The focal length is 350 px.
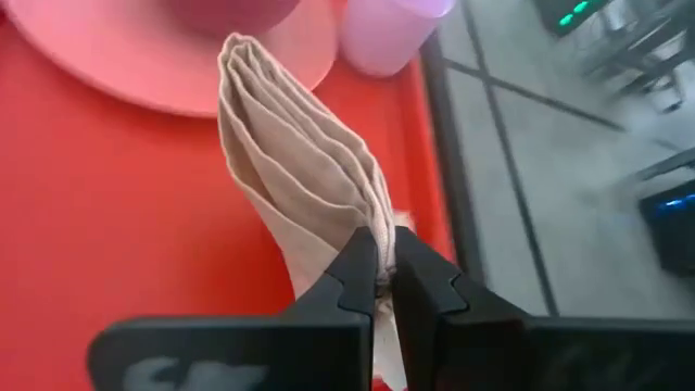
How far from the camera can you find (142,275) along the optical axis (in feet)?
0.658

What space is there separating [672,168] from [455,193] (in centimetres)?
294.8

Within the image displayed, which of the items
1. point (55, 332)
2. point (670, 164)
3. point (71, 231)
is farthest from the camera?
point (670, 164)

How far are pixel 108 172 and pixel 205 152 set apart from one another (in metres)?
0.061

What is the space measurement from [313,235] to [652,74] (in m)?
4.059

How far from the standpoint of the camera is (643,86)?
10.222 feet

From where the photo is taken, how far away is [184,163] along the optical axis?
0.241 m

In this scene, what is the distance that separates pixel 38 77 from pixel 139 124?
0.066 meters

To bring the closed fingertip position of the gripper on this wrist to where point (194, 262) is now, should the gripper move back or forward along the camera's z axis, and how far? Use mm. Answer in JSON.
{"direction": "forward", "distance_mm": 106}

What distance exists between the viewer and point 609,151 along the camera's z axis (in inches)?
98.41

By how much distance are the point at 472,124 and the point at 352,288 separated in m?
2.068

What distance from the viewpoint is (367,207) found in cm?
11.0

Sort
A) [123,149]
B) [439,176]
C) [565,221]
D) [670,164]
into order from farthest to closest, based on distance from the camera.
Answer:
[670,164] → [565,221] → [439,176] → [123,149]

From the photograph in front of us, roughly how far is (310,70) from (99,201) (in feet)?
0.611

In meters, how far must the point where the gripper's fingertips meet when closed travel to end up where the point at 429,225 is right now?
0.198

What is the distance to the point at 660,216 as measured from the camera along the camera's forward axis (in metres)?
2.175

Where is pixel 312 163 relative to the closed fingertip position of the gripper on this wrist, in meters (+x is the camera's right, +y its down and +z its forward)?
(-0.023, -0.029, 0.014)

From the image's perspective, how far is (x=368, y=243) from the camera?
0.310ft

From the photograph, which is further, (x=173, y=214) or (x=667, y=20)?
(x=667, y=20)

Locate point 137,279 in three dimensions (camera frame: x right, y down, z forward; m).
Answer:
(-0.119, 0.049, 0.198)

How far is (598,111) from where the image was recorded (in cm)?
271.1

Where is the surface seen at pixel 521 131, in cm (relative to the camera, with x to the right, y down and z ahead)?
(107.5, -37.9, 213.9)

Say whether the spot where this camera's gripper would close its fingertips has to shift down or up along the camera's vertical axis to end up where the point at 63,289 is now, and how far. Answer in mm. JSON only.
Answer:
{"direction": "down", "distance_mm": 32}

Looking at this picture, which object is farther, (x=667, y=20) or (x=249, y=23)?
(x=667, y=20)

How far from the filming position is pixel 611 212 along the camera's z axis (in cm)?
215.1

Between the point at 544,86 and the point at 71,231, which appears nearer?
the point at 71,231

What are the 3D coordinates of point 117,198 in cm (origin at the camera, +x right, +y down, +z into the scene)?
(-14.0, 0.3, 21.3)
